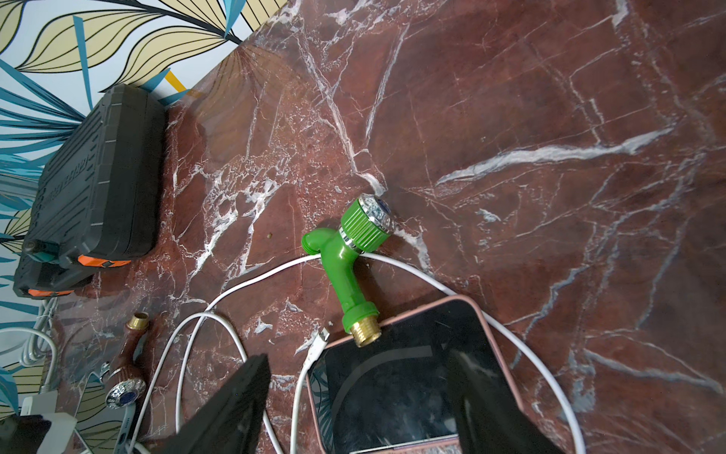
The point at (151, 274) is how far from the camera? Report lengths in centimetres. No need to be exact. 39 cm.
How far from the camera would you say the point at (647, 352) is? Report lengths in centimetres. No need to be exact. 13 cm.
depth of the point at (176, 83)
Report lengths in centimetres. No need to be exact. 47 cm.
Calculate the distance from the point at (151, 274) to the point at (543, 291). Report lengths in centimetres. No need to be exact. 50 cm.
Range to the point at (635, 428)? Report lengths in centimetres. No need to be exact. 13 cm.
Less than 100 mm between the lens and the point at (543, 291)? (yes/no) No.
